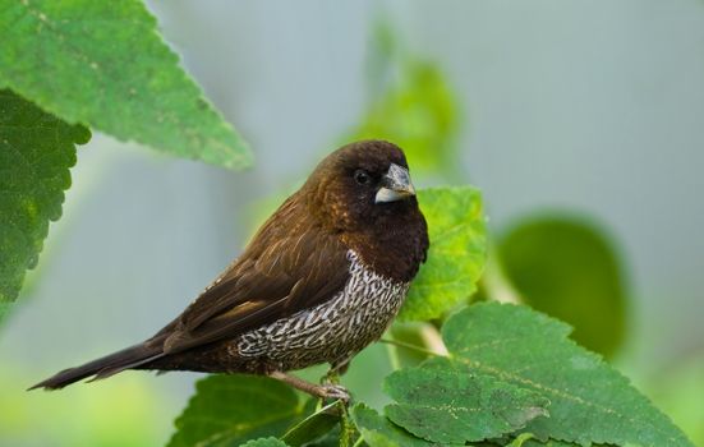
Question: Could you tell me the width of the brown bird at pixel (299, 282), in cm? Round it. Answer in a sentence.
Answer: The span of the brown bird at pixel (299, 282) from edge to edge is 4 centimeters.

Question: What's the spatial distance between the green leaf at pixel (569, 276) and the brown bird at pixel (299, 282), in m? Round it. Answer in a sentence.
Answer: The actual distance between the green leaf at pixel (569, 276) and the brown bird at pixel (299, 282) is close to 0.16 meters.

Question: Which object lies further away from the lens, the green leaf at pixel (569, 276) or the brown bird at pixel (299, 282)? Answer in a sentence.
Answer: When the green leaf at pixel (569, 276) and the brown bird at pixel (299, 282) are compared by camera distance, the farther is the green leaf.

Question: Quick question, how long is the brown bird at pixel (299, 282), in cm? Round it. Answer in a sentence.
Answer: The estimated length of the brown bird at pixel (299, 282) is 10 centimeters.

